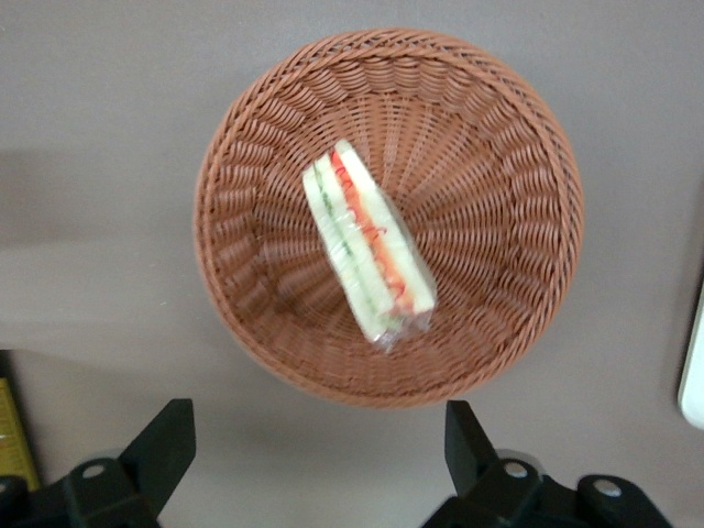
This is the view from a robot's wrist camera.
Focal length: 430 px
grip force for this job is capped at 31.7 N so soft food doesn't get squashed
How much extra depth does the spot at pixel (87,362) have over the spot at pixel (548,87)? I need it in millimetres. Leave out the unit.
98

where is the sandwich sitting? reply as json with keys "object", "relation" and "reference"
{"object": "sandwich", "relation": "in", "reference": "wicker basket"}

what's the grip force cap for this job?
31.7 N

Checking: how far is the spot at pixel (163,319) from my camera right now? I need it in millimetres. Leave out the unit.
414

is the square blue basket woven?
it's woven, but the basket is round and brown, not square and blue.

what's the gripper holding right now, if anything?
nothing, it's empty

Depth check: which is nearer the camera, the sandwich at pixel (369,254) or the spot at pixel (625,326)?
sandwich at pixel (369,254)

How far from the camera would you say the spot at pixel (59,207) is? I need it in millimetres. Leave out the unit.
383

